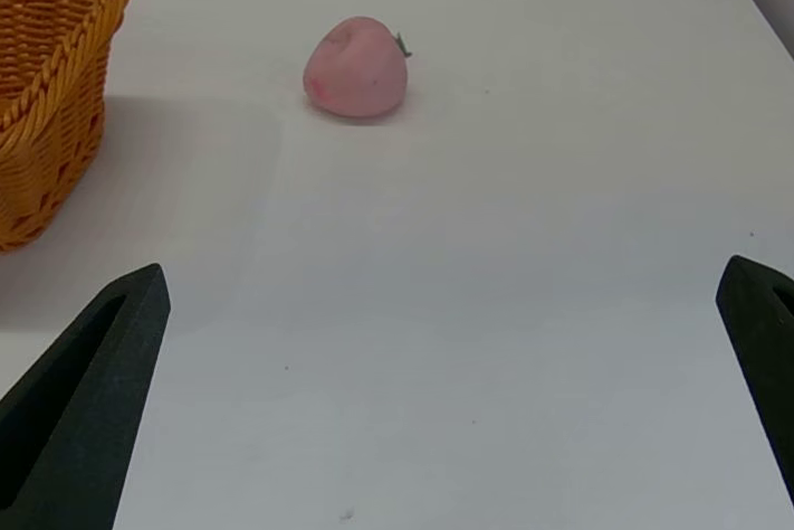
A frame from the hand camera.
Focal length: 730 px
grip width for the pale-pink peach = 6 centimetres.
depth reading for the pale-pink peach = 40 centimetres.
